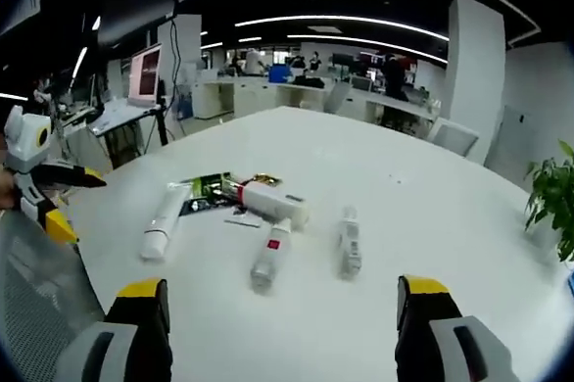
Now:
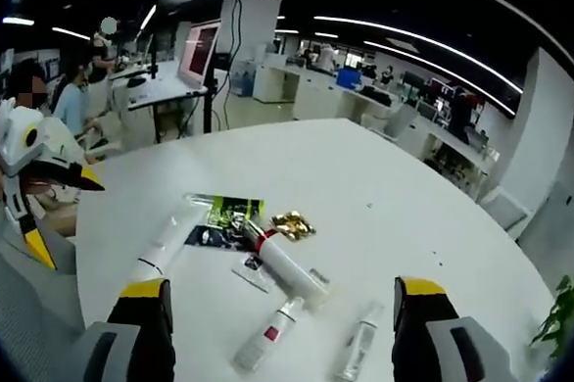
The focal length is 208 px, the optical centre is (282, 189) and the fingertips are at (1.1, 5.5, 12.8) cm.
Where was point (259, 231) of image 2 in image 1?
[237, 186]
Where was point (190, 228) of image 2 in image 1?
[180, 203]
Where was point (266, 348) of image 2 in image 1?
[274, 258]
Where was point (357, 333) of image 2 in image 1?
[343, 231]
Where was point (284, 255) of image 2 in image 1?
[263, 193]
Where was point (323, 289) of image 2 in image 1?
[301, 205]
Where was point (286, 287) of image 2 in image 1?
[271, 219]
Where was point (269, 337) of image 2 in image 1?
[273, 247]
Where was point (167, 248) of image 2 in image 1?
[168, 219]
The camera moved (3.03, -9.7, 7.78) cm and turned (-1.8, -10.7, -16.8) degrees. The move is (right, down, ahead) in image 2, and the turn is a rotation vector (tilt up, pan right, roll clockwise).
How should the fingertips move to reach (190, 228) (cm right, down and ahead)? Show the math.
Same point in image 1: (180, 203)
Lens distortion: too large to triangulate
Depth by eye ≈ 30.8 cm
Right of the camera ≈ -14.8 cm
Down from the camera ≈ 6.4 cm
From the fingertips = (right, down, depth) − fingertips = (-14.8, 6.4, 30.8) − (1.1, 5.5, 12.8) = (-15.9, 0.9, 18.0) cm
Between the fingers? no
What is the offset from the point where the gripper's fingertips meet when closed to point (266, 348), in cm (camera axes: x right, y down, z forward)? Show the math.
Same point in image 1: (274, 258)
Lens distortion: too large to triangulate
Depth by eye ≈ 17.7 cm
Right of the camera ≈ -1.7 cm
Down from the camera ≈ 17.4 cm
From the fingertips = (right, down, depth) − fingertips = (-1.7, 17.4, 17.7) − (1.1, 5.5, 12.8) = (-2.8, 11.9, 4.9) cm
Between the fingers? no
